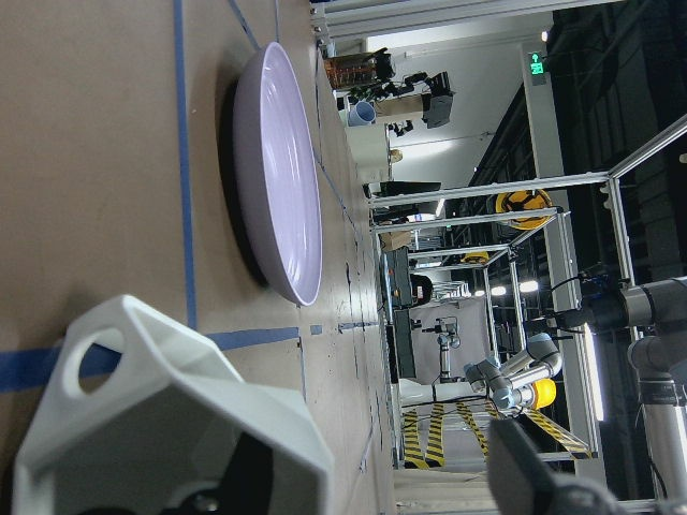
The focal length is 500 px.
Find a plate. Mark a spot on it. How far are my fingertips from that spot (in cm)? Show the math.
Where the fingertips would meet: pixel (384, 437), depth ~ 16.0 cm
Plate: pixel (292, 214), depth ~ 45.0 cm
Forward = object depth - fingertip depth = 45.0 - 16.0 = 29.0 cm
Right of the fingertips ~ -6.2 cm
Down from the fingertips ~ -9.7 cm
Distance = sqrt(forward**2 + right**2 + down**2) = sqrt(29.0**2 + (-6.2)**2 + (-9.7)**2) = 31.2 cm
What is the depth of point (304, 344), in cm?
48.3
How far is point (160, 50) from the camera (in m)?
0.23
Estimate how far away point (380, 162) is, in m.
1.53
